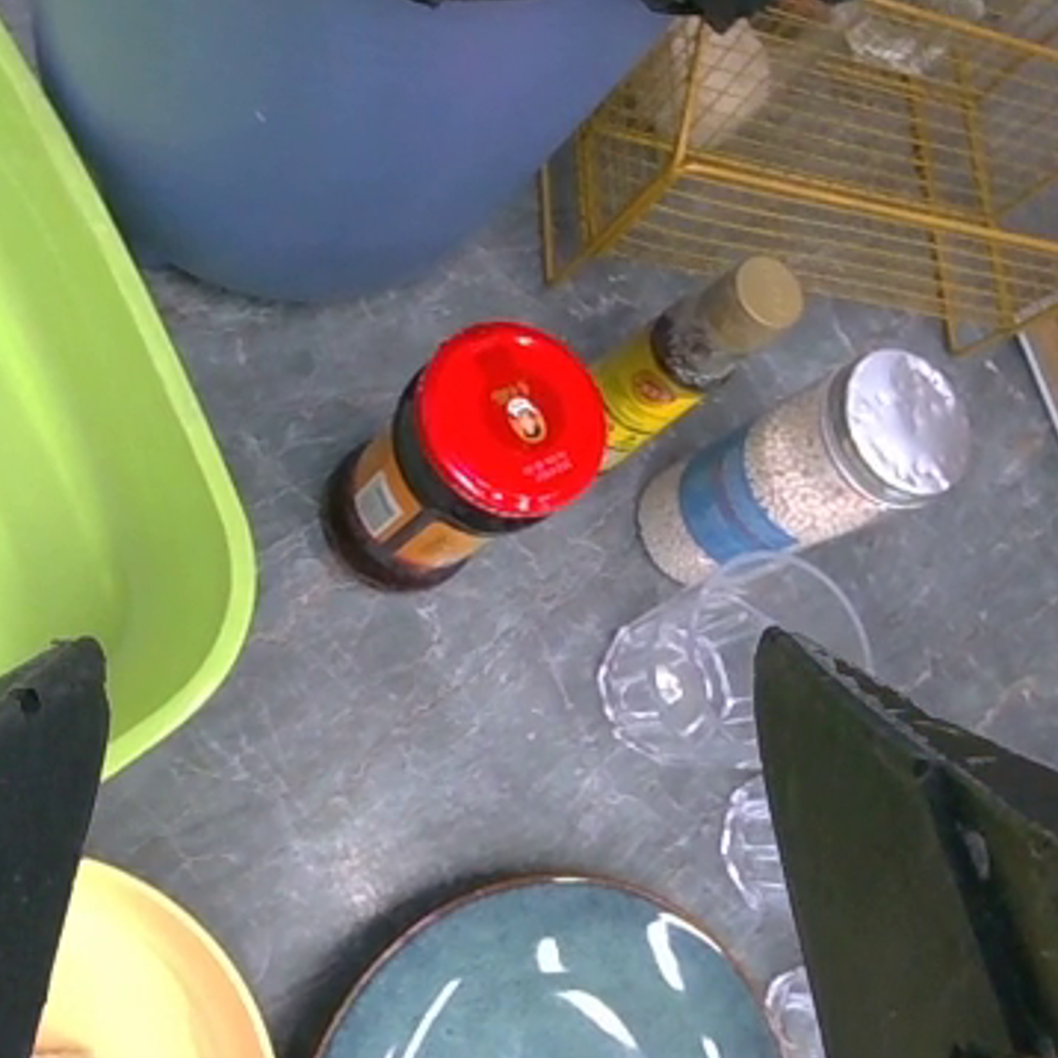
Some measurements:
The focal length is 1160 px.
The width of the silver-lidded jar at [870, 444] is 5.4 cm.
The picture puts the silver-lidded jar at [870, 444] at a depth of 40.6 cm.
